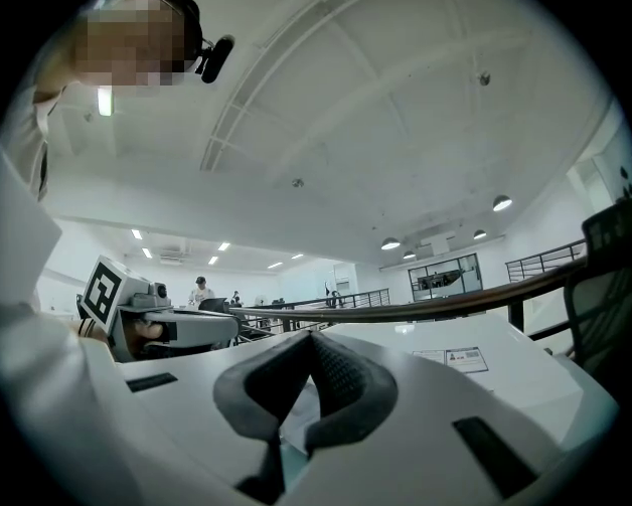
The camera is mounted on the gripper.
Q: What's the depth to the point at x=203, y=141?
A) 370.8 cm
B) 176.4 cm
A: B) 176.4 cm
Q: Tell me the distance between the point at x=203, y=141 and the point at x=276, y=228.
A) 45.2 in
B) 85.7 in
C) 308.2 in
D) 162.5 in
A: B) 85.7 in
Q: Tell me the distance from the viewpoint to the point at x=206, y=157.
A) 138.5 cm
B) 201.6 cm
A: B) 201.6 cm
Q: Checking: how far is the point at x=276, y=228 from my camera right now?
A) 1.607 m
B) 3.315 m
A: B) 3.315 m
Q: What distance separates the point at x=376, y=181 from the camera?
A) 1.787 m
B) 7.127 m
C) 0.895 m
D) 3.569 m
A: D) 3.569 m
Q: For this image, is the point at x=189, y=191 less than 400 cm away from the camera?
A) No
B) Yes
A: B) Yes
